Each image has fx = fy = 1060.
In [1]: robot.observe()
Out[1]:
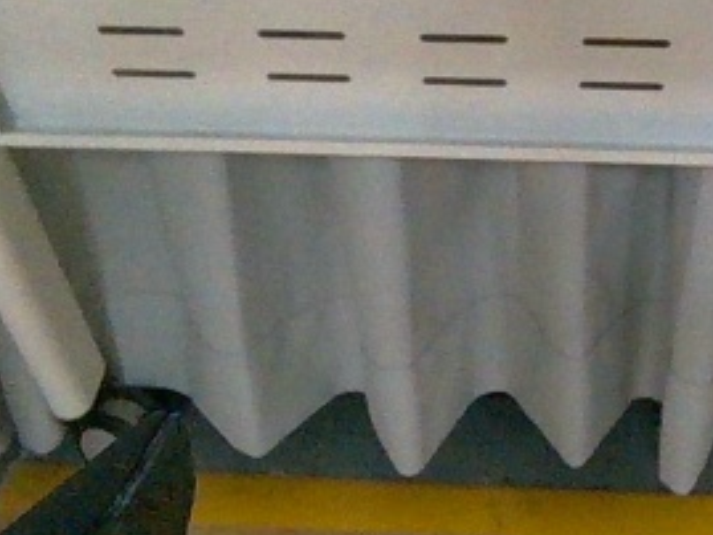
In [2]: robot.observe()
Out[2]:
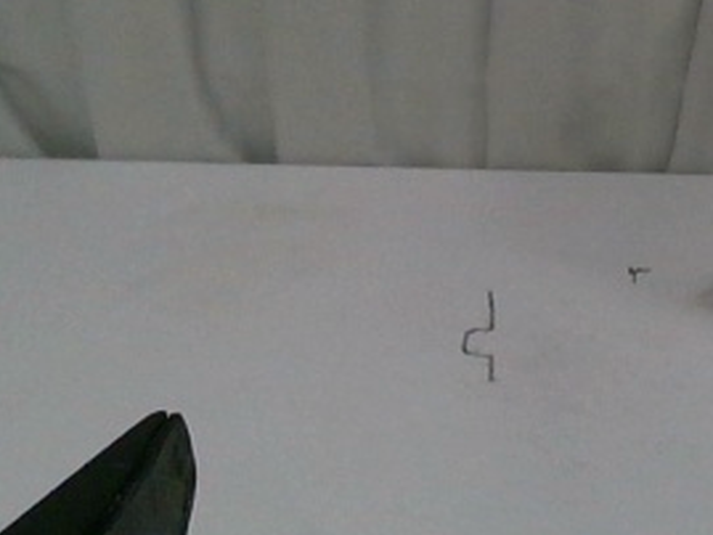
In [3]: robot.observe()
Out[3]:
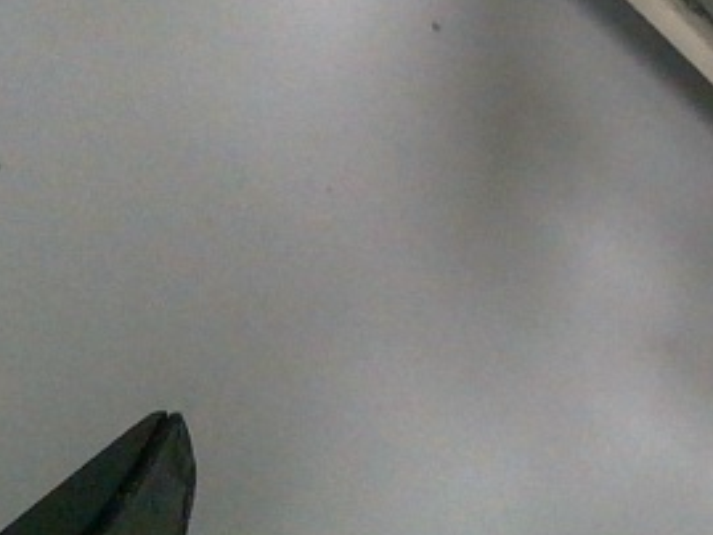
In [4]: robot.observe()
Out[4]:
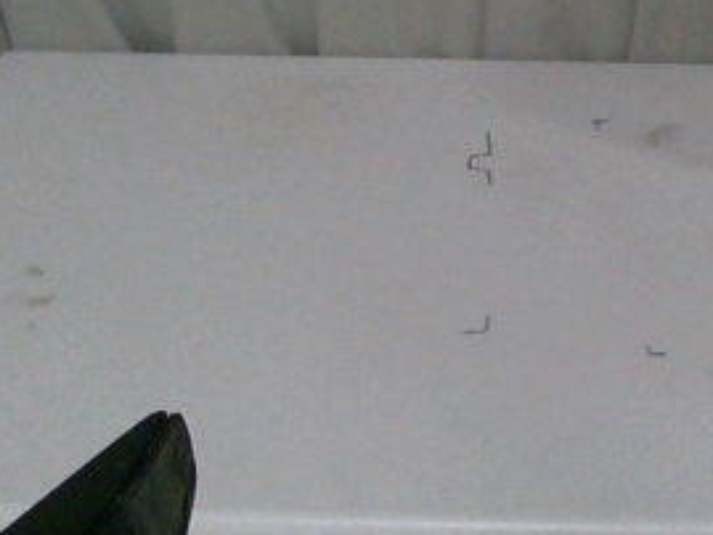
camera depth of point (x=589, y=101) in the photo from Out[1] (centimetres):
59.9
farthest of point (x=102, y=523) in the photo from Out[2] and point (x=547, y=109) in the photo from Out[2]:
point (x=547, y=109) in the photo from Out[2]
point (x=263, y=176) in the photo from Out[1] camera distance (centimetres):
76.5
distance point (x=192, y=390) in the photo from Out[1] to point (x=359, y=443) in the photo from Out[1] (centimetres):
13.9
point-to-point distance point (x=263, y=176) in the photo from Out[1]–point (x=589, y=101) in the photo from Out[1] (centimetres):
26.1
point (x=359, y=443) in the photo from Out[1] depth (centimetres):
87.0
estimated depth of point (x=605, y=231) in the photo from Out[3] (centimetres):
21.3
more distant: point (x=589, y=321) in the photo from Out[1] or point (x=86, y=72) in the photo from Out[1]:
point (x=589, y=321) in the photo from Out[1]
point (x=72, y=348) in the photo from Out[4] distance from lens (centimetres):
54.9
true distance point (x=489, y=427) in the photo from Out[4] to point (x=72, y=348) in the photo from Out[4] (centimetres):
21.3
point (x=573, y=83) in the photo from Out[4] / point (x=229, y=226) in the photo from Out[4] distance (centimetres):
30.4
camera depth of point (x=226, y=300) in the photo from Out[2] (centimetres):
56.6
